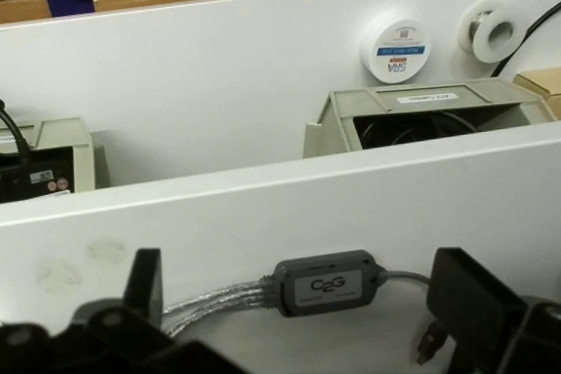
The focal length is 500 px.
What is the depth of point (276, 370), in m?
0.311
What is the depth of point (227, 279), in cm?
25.7
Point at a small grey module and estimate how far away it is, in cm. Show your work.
Location: (329, 287)
Opposite edges: (295, 293), (362, 283)
Span in the image = sqrt((362 - 295)^2 + (293 - 283)^2) = 68 px
Real span ≈ 3.6 cm
Distance from the camera = focal length * real span / span in the image = 500 * 3.6 / 68 = 26.5 cm
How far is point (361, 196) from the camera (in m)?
0.237
